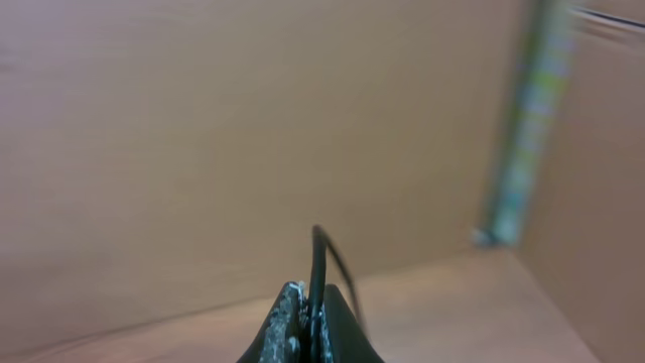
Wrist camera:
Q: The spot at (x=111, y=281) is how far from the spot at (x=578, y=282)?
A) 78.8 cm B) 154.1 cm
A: A
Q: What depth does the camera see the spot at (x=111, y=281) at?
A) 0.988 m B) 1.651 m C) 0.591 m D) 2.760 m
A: C
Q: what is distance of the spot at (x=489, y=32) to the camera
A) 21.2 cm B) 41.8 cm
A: B
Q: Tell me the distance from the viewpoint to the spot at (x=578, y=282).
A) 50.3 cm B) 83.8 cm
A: A
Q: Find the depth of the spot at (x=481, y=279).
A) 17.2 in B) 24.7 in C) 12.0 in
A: B
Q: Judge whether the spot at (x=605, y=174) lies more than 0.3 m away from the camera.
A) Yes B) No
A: A
